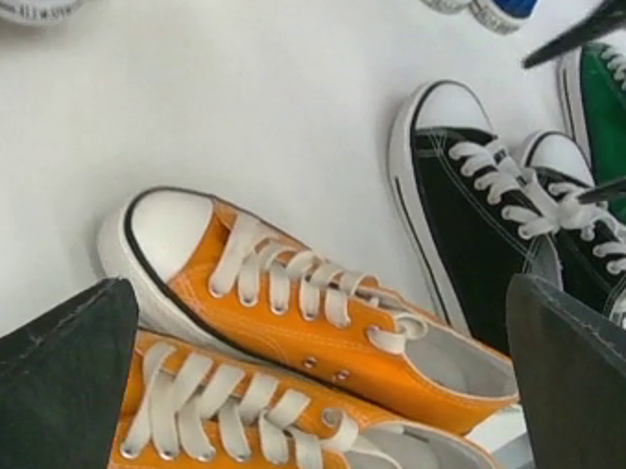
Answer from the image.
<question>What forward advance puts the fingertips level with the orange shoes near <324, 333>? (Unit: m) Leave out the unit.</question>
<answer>0.113</answer>
